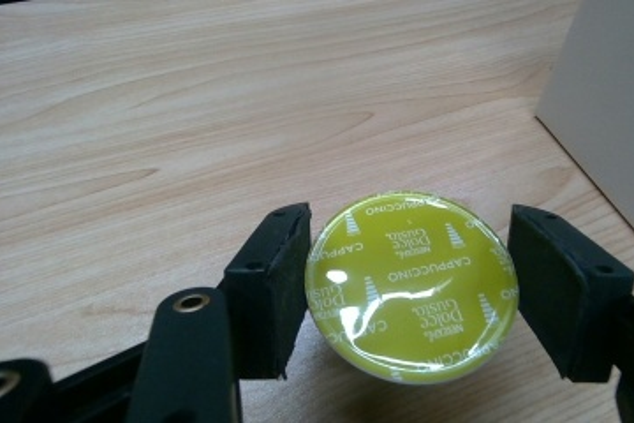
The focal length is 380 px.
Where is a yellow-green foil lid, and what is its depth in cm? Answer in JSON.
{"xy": [411, 279], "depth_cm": 8.4}
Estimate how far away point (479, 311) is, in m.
0.080
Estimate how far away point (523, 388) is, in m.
0.113
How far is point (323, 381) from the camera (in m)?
0.114
